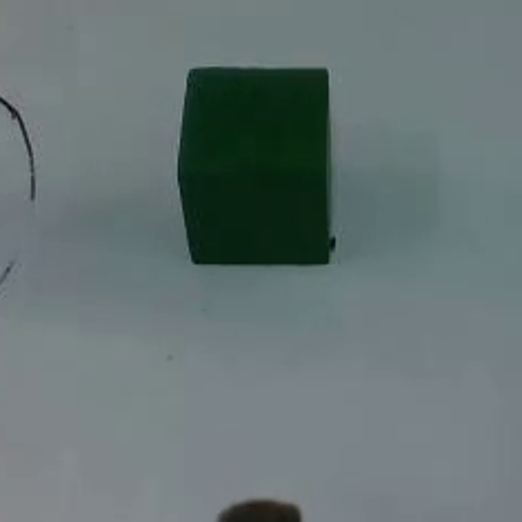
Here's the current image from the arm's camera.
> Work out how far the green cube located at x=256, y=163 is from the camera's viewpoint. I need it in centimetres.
It's roughly 43.2 cm from the lens.
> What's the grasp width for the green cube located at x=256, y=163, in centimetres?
Best guess: 4.8 cm.
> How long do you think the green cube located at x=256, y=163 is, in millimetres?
Roughly 68 mm.
